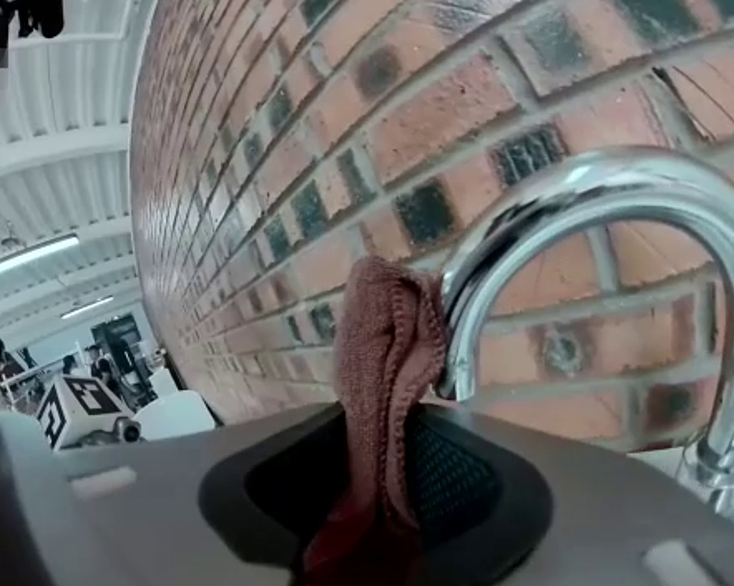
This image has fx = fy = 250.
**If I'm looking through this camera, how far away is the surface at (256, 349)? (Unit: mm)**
488 mm

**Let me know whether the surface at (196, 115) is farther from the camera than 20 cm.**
yes

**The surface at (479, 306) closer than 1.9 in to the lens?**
no

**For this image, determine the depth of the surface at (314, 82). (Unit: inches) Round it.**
8 in

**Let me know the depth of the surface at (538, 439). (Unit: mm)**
61 mm

